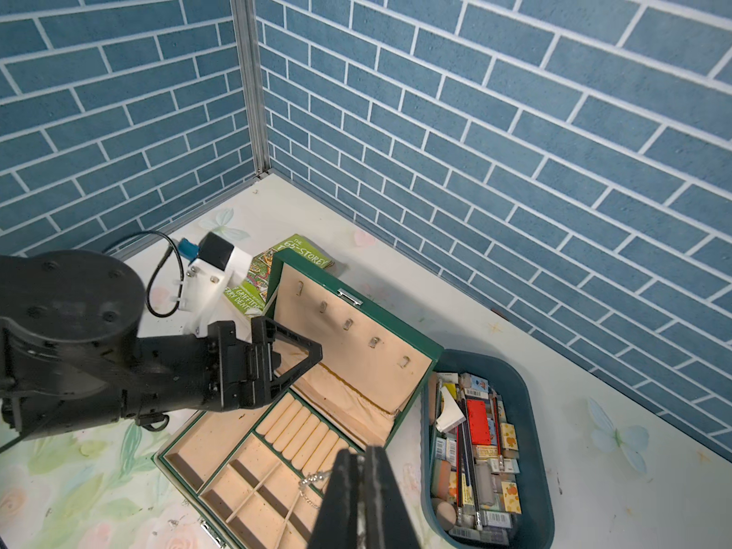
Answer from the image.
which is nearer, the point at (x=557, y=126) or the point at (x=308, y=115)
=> Looking at the point at (x=557, y=126) and the point at (x=308, y=115), what sits nearer the lens is the point at (x=557, y=126).
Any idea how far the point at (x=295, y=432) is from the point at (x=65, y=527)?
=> A straight line from the point at (x=295, y=432) to the point at (x=65, y=527) would be 11.4 inches long.
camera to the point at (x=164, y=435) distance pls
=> The point at (x=164, y=435) appears at a camera distance of 16.5 inches.
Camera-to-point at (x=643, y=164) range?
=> The depth of the point at (x=643, y=164) is 16.4 inches.
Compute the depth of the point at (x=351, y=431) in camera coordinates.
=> The depth of the point at (x=351, y=431) is 16.4 inches.
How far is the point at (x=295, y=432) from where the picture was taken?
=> In this image, the depth of the point at (x=295, y=432) is roughly 15.9 inches.
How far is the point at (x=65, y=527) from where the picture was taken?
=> The point at (x=65, y=527) is at a depth of 13.6 inches.
